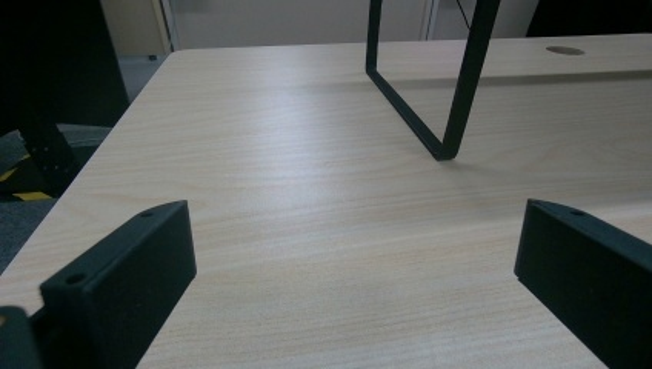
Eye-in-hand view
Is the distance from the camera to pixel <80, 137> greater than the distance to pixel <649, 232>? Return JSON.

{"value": true}

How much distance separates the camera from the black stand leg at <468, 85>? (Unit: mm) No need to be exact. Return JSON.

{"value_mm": 209}

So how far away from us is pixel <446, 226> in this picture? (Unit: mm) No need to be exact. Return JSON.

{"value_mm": 197}

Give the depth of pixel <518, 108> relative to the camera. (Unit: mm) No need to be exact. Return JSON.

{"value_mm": 335}

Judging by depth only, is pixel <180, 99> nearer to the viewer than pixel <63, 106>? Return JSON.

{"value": true}

